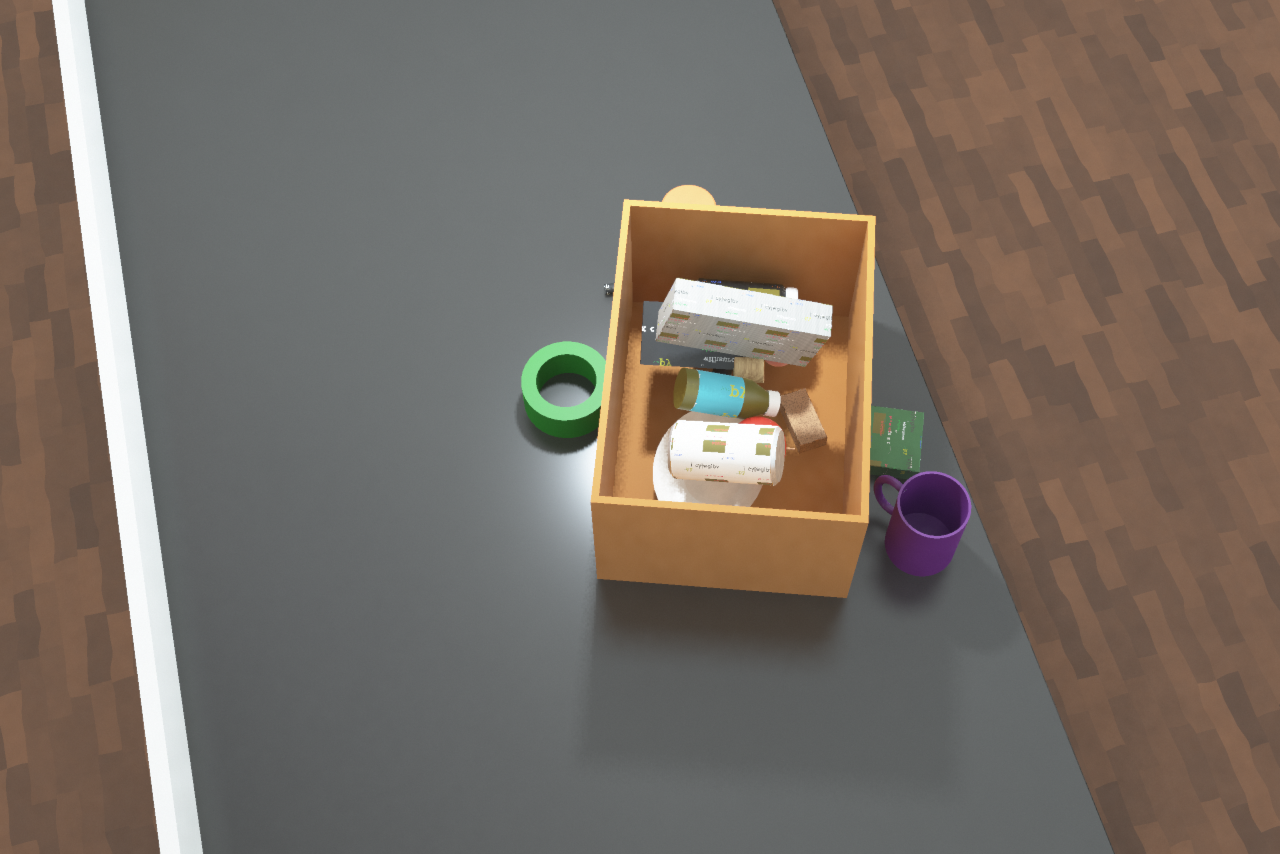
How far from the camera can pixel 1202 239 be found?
2.94m

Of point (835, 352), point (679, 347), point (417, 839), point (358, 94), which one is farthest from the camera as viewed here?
point (358, 94)

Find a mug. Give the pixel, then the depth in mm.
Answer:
(928,514), 1951 mm

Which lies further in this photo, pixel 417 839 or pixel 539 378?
pixel 539 378

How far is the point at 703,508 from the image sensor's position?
1.72 m

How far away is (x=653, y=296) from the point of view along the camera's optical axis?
2081 mm

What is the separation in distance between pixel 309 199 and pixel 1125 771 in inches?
59.37

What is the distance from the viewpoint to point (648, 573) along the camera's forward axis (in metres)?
1.89

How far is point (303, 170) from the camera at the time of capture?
2.21m

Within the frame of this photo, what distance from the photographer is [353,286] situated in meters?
2.12

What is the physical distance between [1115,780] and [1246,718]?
24.1 centimetres

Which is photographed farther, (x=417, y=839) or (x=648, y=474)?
(x=648, y=474)

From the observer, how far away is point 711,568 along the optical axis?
1862 millimetres

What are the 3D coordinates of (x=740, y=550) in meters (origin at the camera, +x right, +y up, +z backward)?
(0.114, -0.140, -1.807)

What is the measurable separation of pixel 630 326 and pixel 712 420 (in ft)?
0.71

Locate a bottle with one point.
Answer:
(723, 395)

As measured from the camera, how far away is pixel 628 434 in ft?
6.59

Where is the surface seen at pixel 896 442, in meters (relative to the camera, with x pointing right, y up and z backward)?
(0.317, -0.019, -1.974)

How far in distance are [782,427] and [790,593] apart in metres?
0.22
